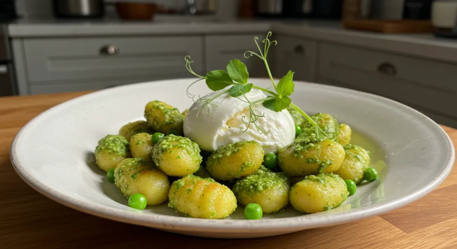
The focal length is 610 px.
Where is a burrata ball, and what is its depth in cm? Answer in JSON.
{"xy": [234, 122], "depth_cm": 40.7}
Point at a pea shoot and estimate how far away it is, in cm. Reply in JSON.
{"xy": [244, 87], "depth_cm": 39.5}
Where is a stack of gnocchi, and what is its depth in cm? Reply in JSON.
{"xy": [232, 169], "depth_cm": 35.8}
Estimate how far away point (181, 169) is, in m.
0.35
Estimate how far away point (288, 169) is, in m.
0.37
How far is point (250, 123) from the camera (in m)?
0.41
